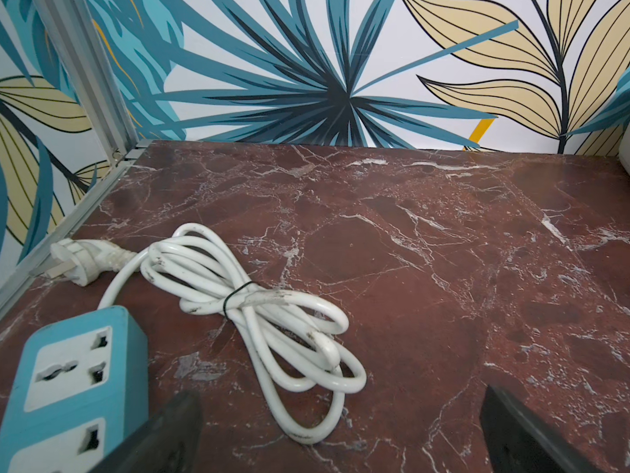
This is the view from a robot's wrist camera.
(1) Given point column 607, row 415 and point column 527, row 173, return the one farther from the camera.
Solution: Point column 527, row 173.
(2) For this image, is the camera closer to point column 113, row 103 or not, when compared with point column 178, row 288? Return a boolean.
Solution: False
(3) Can you tell how far point column 520, row 363 is from the camera in cm?
Solution: ~19.2cm.
(4) What's the camera's distance to point column 356, row 195 in cm?
Solution: ~32.7cm.
